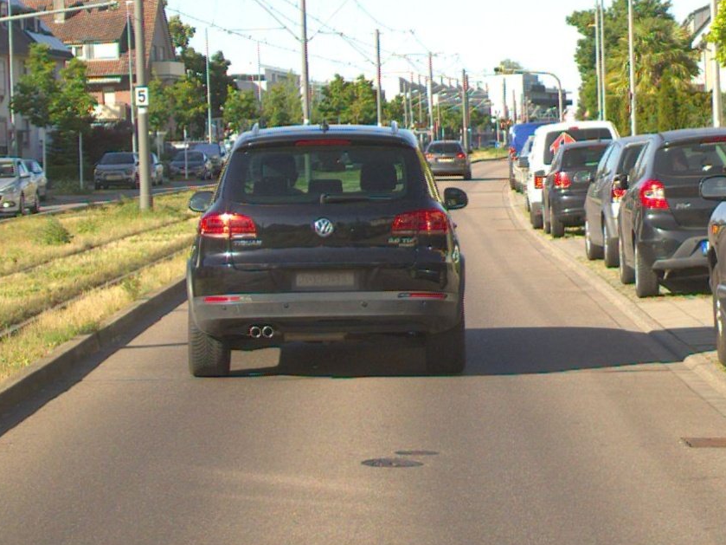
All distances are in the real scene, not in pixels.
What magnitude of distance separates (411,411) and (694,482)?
3.79 meters

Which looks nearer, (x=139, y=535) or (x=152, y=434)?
(x=139, y=535)

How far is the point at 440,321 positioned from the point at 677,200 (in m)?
8.43

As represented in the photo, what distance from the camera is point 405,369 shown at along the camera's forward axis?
20.7m

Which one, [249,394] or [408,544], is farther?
[249,394]

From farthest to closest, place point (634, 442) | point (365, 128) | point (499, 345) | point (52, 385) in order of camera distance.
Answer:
point (499, 345), point (365, 128), point (52, 385), point (634, 442)

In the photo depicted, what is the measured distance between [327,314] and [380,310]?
33cm

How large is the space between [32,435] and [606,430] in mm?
3123

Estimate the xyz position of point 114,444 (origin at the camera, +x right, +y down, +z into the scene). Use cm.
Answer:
(-130, 89, 1563)

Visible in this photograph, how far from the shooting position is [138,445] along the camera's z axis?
15.5 metres

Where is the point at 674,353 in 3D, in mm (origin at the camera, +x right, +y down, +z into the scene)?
(2259, 583, 21480)

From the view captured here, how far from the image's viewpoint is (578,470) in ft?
46.6

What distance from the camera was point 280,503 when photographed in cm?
1307

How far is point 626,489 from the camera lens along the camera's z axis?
43.8ft

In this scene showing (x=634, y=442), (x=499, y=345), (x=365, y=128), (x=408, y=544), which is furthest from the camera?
(x=499, y=345)

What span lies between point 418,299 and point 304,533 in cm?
669

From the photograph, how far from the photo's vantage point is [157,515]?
1263cm

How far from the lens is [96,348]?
69.3 ft

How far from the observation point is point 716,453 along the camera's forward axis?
15.0 meters

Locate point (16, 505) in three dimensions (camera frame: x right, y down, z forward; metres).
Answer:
(-1.51, 1.01, 13.02)

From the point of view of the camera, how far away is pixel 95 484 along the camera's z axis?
45.2ft

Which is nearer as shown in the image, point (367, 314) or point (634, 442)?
point (634, 442)

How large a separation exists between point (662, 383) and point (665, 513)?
20.7ft
